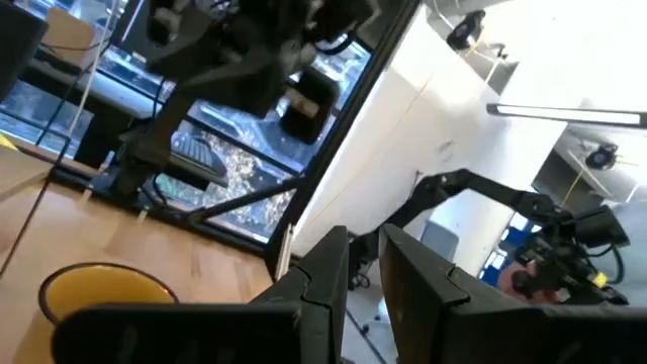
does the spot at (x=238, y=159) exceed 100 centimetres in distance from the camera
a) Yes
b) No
a)
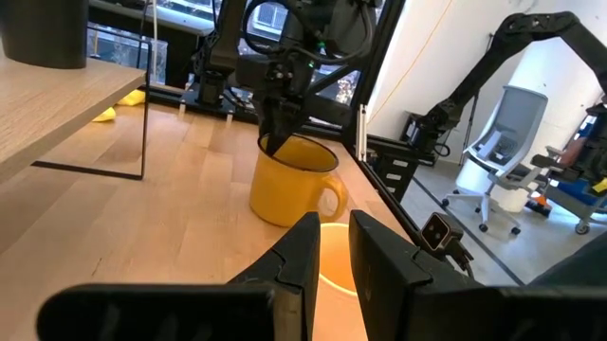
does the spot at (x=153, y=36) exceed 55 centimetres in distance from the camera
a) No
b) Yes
b)
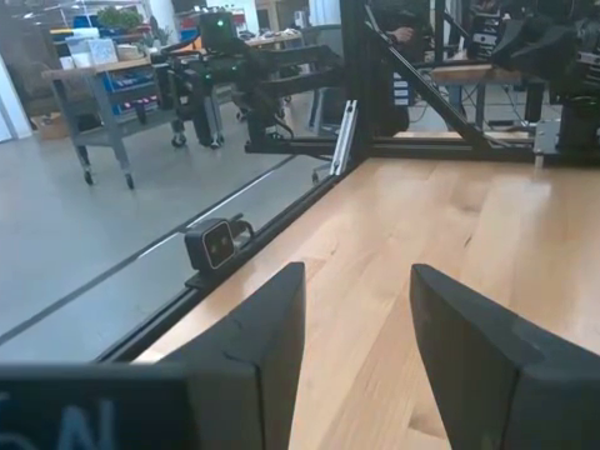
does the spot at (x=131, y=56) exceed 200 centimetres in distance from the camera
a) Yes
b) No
a)
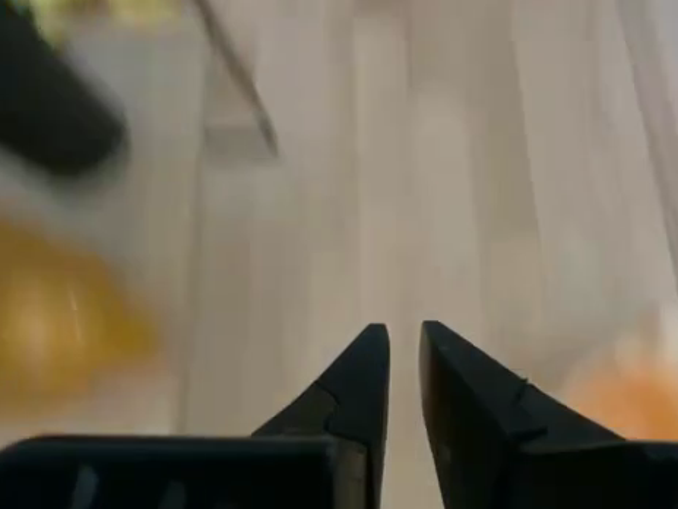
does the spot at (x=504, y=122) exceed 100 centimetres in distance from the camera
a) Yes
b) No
b)
